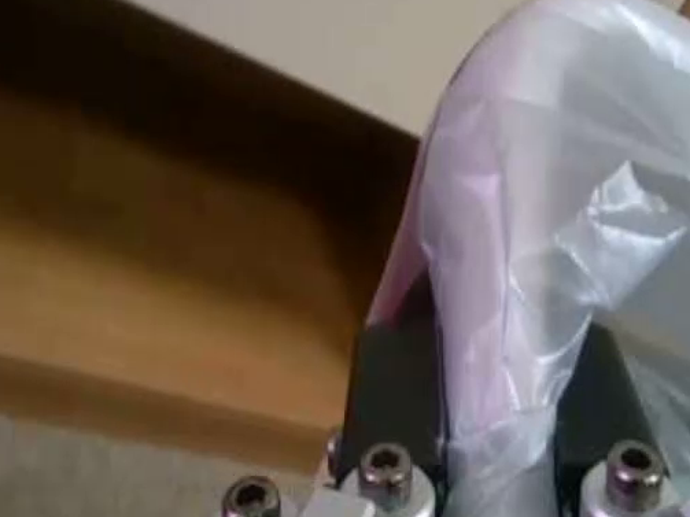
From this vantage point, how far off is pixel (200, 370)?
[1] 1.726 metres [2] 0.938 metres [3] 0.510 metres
3
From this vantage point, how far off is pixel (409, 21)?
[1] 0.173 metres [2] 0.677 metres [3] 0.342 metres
3
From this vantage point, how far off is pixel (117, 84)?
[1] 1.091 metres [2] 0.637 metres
2
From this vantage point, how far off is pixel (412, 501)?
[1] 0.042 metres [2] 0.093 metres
2
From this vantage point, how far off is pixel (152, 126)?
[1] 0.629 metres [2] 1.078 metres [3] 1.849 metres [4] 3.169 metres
1
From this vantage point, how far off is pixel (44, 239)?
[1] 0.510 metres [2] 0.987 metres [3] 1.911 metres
1
